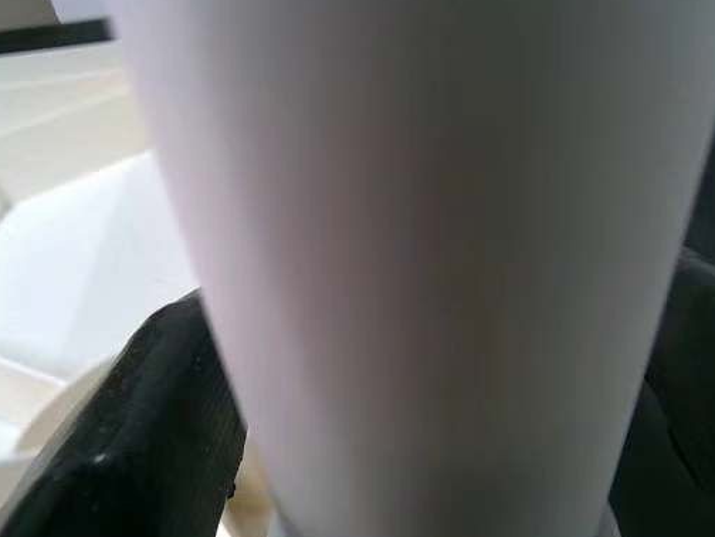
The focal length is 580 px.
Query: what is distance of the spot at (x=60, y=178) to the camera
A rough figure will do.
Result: 0.31 meters
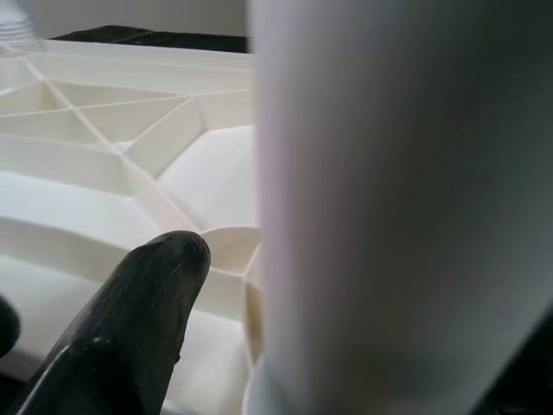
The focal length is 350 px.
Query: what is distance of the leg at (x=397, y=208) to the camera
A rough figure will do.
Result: 0.06 meters
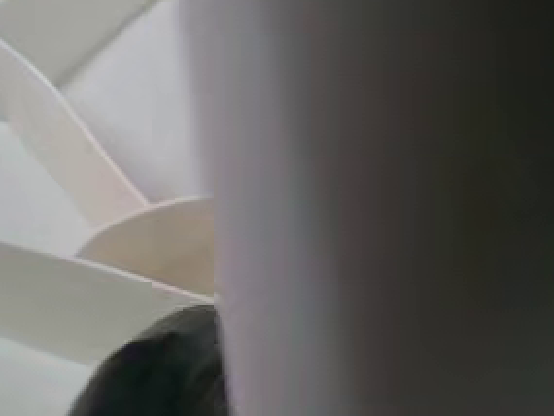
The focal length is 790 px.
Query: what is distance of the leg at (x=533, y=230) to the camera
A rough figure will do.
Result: 0.06 meters
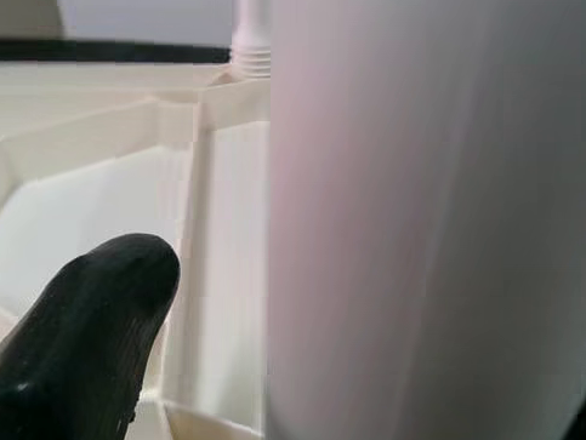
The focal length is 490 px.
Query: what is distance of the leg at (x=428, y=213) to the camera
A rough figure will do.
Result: 0.05 meters
